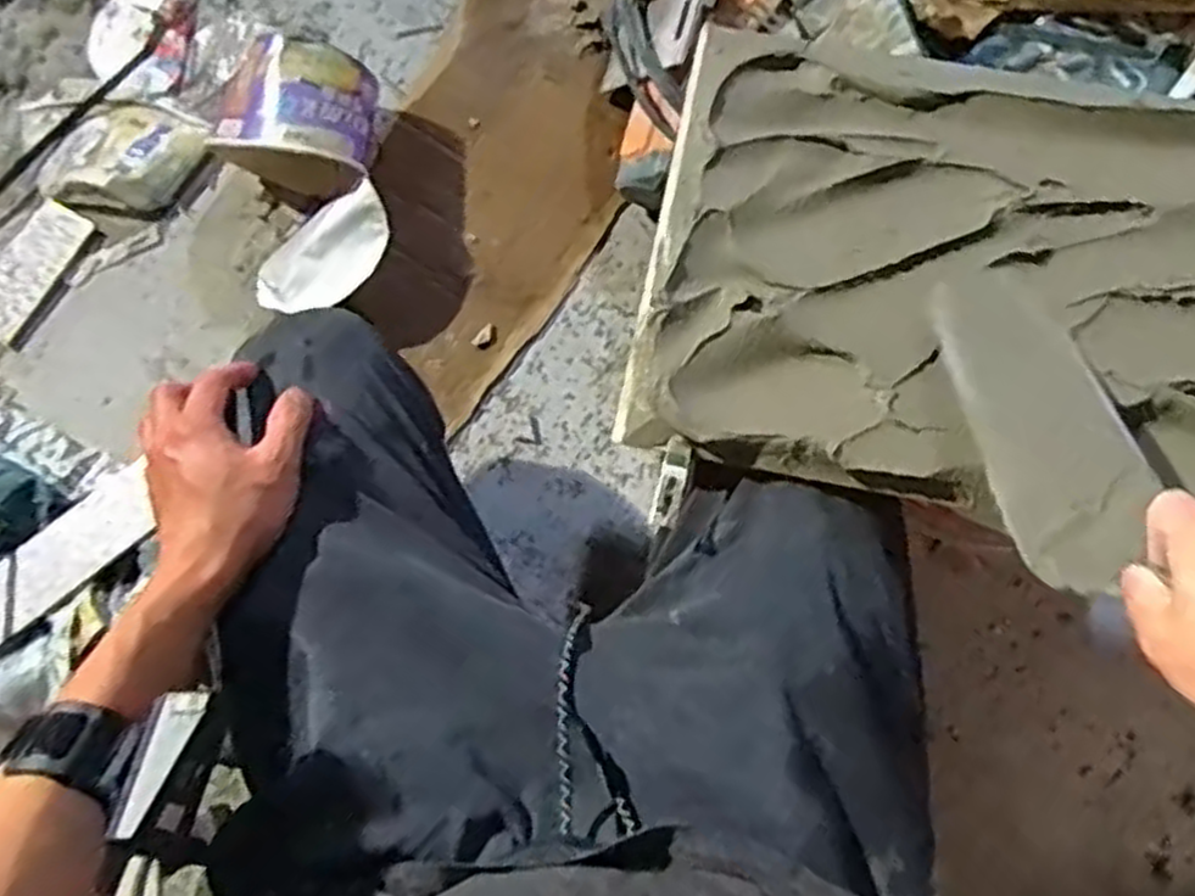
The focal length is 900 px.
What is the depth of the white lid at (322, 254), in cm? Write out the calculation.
Edges: (261, 307), (381, 199)
Physical size ≈ 15.0 cm
Size in the image = sqrt((381 - 261)^2 + (307 - 199)^2) = 161 px
Depth = focal length * physical size / size in the image = 900 * 15.0 / 161 = 83.9 cm
